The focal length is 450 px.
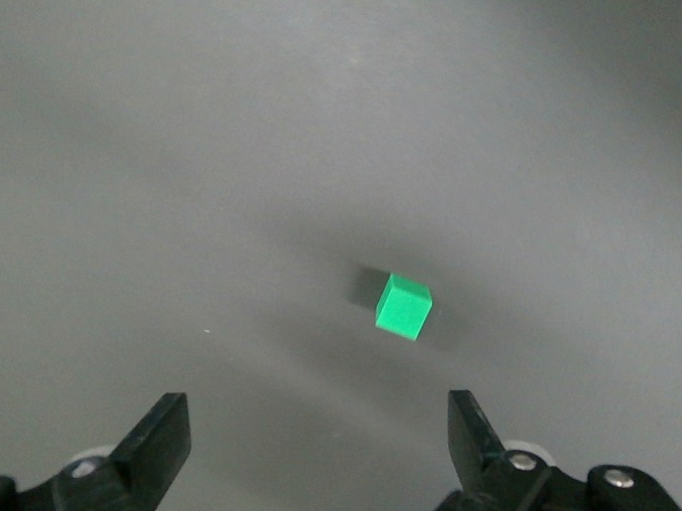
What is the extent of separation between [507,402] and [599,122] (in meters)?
0.252

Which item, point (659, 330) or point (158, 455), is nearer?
point (158, 455)

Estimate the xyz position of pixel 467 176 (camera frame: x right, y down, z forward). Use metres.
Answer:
(0.100, -0.063, 0.353)

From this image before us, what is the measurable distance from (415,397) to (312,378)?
9.7 cm

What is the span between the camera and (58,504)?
0.096 m

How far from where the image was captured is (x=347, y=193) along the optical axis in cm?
36.5

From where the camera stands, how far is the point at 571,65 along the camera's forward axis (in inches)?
12.74

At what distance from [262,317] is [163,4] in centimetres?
26.2

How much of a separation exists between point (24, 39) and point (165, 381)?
0.311 meters

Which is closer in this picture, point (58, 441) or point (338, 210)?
point (338, 210)

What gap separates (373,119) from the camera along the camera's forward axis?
34.6cm

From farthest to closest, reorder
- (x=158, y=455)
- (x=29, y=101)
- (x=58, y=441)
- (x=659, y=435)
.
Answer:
(x=58, y=441) → (x=659, y=435) → (x=29, y=101) → (x=158, y=455)

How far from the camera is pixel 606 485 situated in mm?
94

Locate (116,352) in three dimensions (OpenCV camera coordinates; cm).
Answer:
(-21.2, 9.2, 42.4)

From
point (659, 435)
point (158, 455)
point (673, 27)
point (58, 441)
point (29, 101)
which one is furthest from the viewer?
point (58, 441)

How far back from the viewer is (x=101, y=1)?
0.336m

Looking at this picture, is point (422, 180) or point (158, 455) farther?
point (422, 180)

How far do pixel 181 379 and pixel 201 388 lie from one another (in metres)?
0.020

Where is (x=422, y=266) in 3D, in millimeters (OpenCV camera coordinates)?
(69, 9, 378)

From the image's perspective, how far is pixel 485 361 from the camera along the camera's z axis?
1.309ft

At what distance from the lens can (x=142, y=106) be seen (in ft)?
1.170

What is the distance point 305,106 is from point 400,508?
1.307 ft

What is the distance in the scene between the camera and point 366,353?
0.405 meters
